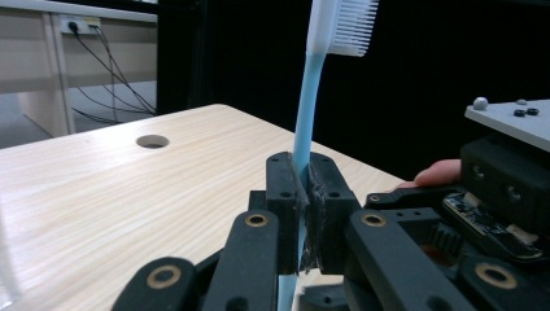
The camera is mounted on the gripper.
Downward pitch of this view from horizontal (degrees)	27
